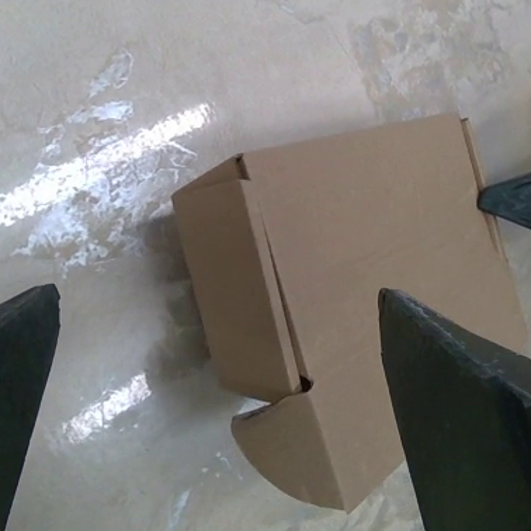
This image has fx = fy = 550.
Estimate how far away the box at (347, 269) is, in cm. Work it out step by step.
Physical size: about 13.9 cm
Opposite edges: (310, 140), (401, 458)
Apparent size = sqrt((401 - 310)^2 + (458 - 140)^2) = 331 px
Distance from the camera = focal length * physical size / apparent size = 550 * 13.9 / 331 = 23.1 cm
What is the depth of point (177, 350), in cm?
28.0
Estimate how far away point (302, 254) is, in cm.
21.9
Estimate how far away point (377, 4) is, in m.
0.366
